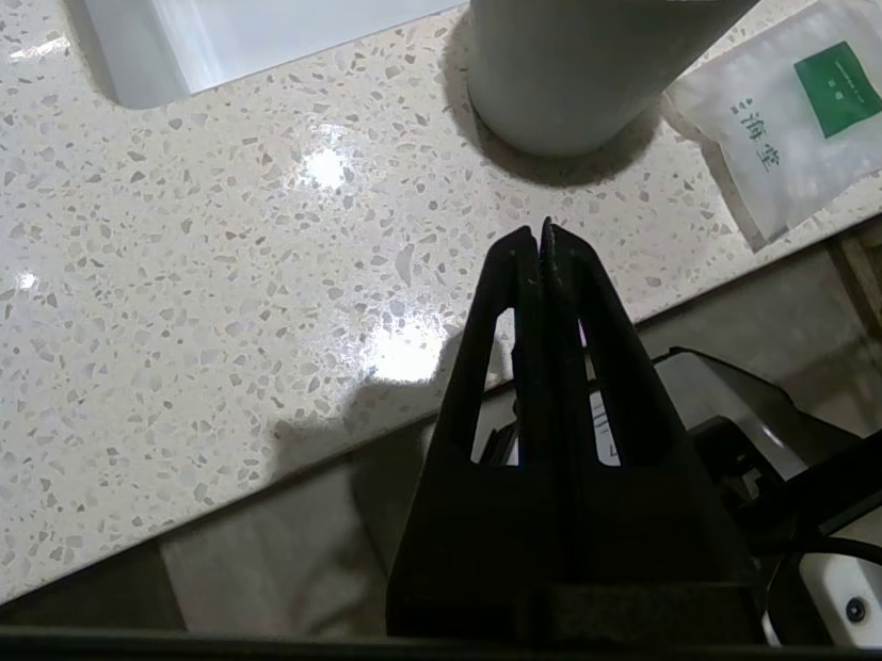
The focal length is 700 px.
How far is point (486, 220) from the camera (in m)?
0.234
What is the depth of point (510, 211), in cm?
23.6
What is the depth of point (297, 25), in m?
0.382
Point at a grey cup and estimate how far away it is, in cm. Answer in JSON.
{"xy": [592, 12], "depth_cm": 14.2}
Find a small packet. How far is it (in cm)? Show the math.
Position in the image: (819, 105)
Edges: (770, 29), (857, 178)
Size in pixels = sqrt((857 - 770)^2 + (178 - 29)^2) = 173 px
Real size ≈ 6.3 cm
Distance = focal length * real size / size in pixels = 700 * 6.3 / 173 = 25.5 cm
